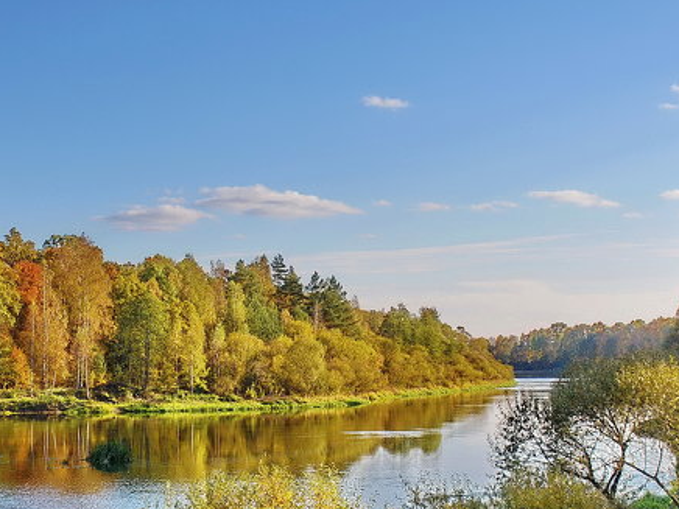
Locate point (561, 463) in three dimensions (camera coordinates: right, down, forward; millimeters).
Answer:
(5155, 5092, 26259)

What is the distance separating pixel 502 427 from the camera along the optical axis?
93.9ft

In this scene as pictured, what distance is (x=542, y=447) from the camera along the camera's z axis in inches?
1101

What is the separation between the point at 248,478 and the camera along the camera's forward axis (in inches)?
602

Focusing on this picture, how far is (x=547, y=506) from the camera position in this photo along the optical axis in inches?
870

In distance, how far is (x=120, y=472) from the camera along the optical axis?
4219 centimetres

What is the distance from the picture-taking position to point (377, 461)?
49134mm

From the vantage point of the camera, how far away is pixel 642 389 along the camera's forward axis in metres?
26.3

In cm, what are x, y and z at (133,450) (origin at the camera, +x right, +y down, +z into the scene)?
(-1078, 1032, 5278)

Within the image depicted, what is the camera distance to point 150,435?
63573 mm

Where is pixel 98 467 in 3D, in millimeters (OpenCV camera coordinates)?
(-10447, 9334, 43585)

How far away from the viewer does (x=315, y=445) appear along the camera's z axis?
5755 centimetres
